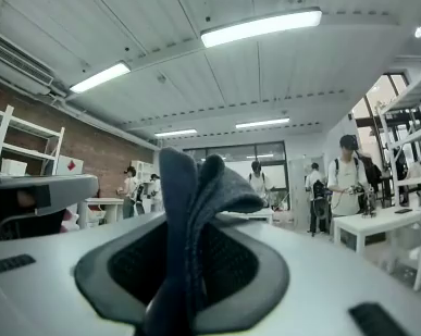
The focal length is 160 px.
Along the camera's depth axis, how much farther is pixel (305, 179) than pixel (175, 36) in metres?

roughly 2.91 meters

Compute the depth of pixel (58, 152) in camera coordinates. Give it in metres.

roughly 2.07 meters

whats closer to the camera pixel (75, 74) or pixel (153, 46)

pixel (153, 46)

What's the depth to pixel (297, 101) in metres?

roughly 3.10 meters

What's the z-distance of pixel (44, 72) from the camera in metres?

roughly 1.49 meters

distance from pixel (44, 72) to pixel (297, 101) in metres?

roughly 4.73 meters

